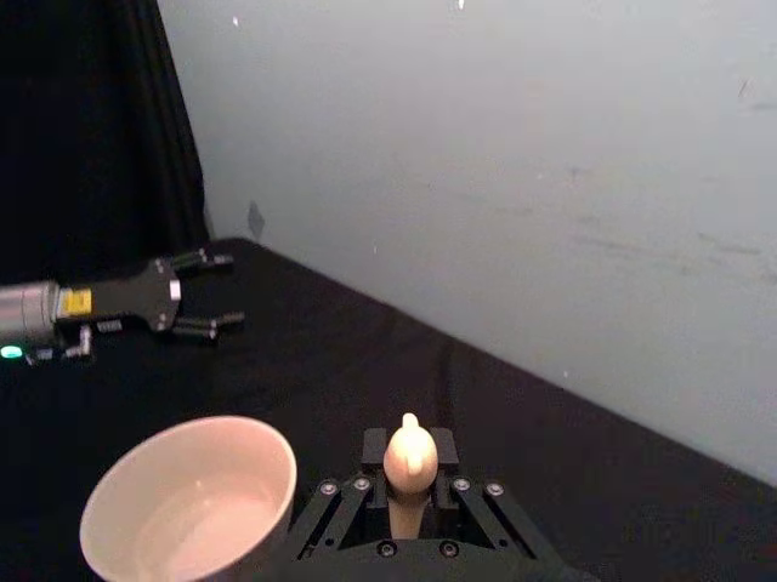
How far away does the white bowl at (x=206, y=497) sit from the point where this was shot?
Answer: ~365 millimetres
